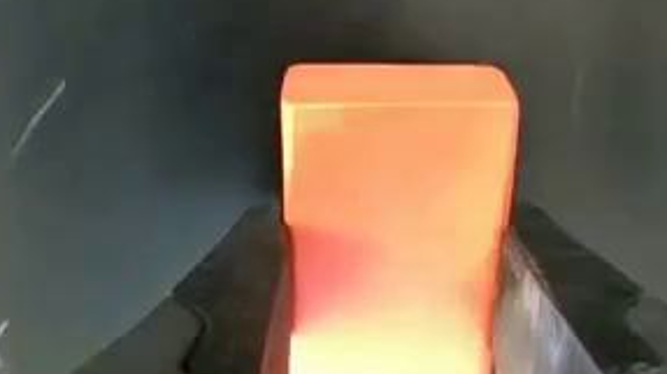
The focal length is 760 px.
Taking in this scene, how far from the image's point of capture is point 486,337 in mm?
99

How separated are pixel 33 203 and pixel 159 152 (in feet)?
0.07

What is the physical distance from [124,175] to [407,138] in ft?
0.16

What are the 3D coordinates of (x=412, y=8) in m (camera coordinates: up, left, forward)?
(0.026, -0.011, 0.108)

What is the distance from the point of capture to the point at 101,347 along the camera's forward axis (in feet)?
0.41

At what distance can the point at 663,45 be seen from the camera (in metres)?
0.11

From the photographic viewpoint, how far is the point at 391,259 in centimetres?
9.4

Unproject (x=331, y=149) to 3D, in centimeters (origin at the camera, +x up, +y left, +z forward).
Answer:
(0.4, 0.0, 8.8)

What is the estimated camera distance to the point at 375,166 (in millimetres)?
89

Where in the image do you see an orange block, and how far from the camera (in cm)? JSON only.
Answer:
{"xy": [398, 270], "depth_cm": 9.4}

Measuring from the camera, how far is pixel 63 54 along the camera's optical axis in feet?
0.35

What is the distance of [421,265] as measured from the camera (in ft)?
0.31

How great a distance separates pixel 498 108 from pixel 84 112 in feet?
0.20

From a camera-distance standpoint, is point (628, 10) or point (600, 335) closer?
point (600, 335)

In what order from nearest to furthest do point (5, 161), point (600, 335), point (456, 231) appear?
1. point (600, 335)
2. point (456, 231)
3. point (5, 161)

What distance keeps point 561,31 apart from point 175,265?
0.226 feet

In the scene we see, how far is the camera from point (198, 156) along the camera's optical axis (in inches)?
4.50
